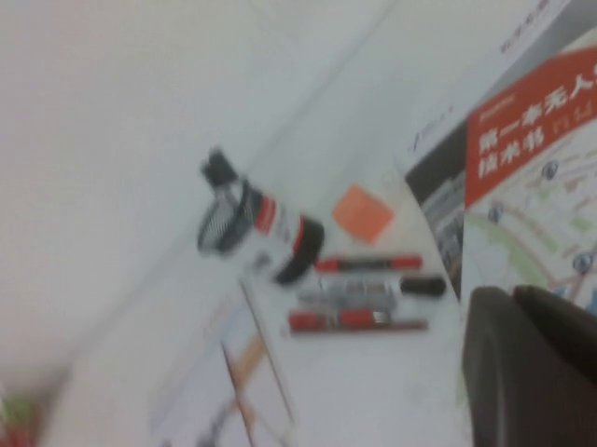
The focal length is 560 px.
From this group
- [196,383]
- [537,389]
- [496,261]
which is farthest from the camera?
[196,383]

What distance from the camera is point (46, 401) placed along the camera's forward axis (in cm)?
120.3

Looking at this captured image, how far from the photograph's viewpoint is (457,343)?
1.175 feet

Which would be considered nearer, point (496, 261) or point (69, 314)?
point (496, 261)

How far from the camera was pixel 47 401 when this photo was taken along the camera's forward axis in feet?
3.943

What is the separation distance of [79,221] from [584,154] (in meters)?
0.791

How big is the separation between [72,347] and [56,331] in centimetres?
4.8

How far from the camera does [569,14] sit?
0.417m

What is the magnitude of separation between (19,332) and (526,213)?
40.07 inches

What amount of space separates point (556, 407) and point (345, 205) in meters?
0.426

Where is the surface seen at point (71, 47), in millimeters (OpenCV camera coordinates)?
(-282, -234, 729)

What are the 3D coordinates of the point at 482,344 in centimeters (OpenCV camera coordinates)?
(3.7, 2.2, 11.0)

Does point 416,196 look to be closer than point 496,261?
No

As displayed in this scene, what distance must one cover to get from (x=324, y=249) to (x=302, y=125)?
30.0 centimetres

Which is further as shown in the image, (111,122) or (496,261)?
(111,122)

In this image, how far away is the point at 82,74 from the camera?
29.78 inches

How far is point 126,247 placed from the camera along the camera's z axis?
3.186ft

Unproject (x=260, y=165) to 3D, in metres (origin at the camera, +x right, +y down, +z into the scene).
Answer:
(-0.047, -0.101, 0.876)

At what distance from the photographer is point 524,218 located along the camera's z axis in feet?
1.087

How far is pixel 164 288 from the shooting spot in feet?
3.182

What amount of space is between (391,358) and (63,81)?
0.596 m

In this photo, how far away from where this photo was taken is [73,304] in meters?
1.046

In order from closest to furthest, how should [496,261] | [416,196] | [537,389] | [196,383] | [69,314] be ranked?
[537,389]
[496,261]
[416,196]
[196,383]
[69,314]
